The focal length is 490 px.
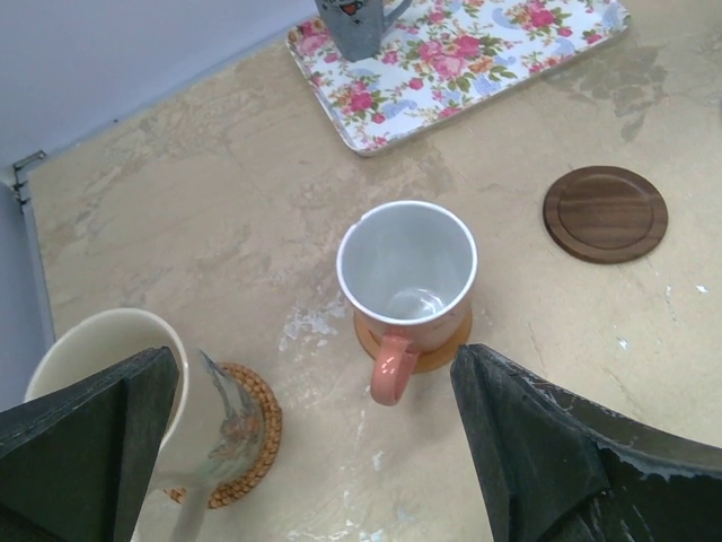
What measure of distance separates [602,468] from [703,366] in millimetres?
327

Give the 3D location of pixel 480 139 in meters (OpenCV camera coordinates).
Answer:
(0.108, -0.120, 0.447)

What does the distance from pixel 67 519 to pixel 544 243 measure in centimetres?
37.0

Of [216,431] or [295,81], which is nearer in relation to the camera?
[216,431]

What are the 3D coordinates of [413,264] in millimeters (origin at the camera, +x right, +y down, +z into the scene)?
(37, -4, 353)

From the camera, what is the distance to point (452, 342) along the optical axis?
1.182ft

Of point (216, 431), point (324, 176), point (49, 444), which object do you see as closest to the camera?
point (49, 444)

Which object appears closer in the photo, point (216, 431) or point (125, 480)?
point (125, 480)

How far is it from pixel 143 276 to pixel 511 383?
1.351 feet

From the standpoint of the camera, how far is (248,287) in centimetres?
42.0

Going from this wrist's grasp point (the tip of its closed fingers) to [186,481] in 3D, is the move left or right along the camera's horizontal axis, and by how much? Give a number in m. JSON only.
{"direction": "left", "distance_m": 0.088}

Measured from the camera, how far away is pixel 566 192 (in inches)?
15.81

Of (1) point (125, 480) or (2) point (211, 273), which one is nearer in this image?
(1) point (125, 480)

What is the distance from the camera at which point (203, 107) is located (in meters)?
0.535

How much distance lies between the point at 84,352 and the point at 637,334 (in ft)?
1.186

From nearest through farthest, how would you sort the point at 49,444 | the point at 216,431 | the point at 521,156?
1. the point at 49,444
2. the point at 216,431
3. the point at 521,156

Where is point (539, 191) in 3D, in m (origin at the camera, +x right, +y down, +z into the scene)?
(0.150, -0.067, 0.413)

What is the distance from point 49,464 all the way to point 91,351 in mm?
209

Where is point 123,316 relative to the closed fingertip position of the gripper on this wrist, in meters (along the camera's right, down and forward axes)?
(-0.116, -0.002, 0.111)

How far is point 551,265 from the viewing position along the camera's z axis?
15.03 inches

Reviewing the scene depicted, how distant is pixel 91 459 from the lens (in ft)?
0.321

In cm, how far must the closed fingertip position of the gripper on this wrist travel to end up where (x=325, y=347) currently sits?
23.9

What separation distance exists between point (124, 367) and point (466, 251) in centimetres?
21.1

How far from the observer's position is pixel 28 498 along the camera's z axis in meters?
0.078

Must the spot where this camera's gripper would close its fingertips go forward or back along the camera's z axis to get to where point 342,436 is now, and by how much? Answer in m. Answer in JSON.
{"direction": "forward", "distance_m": 0.203}

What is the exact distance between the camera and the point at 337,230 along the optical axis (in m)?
0.430

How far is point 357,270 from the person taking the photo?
0.311 metres
